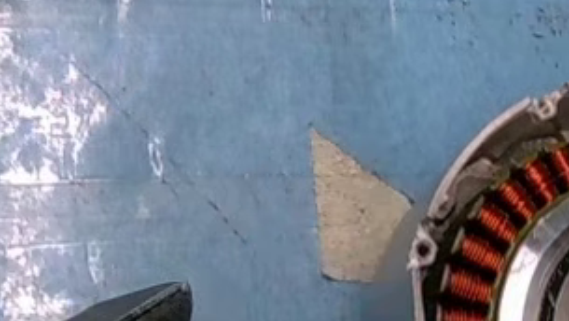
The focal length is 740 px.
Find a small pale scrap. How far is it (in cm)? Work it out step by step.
Position in the image: (359, 209)
Edges: (318, 208), (407, 200)
Apparent size = √((407 − 318)² + (208 − 200)²) = 89 px
Physical size ≈ 1.9 cm
Distance from the camera = focal length × physical size ÷ apparent size = 740 × 1.9 ÷ 89 = 15.8 cm
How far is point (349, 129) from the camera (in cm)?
15.0
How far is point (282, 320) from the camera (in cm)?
13.5
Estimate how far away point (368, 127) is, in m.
0.15
